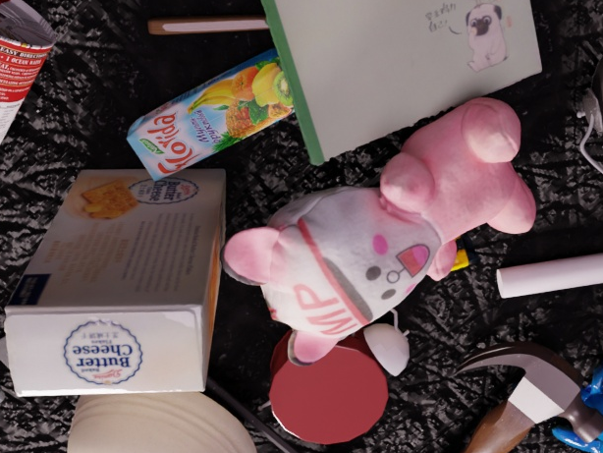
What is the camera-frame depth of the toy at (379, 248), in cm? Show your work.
Opposite edges: (236, 280), (512, 109)
Physical span parallel to the image plane ≈ 22.0 cm
Apparent span = √((512 - 236)² + (280 - 109)²) = 325 px
Focal length ≈ 900 px
Distance from the camera = focal length × physical span / apparent span = 900 × 22.0 / 325 = 60.9 cm
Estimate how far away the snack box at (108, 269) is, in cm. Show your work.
Opposite edges: (5, 306), (217, 305)
Physical span parallel to the image plane ≈ 13.3 cm
Apparent span = √((217 - 5)² + (306 - 305)²) = 212 px
Distance from the camera = focal length × physical span / apparent span = 900 × 13.3 / 212 = 56.5 cm
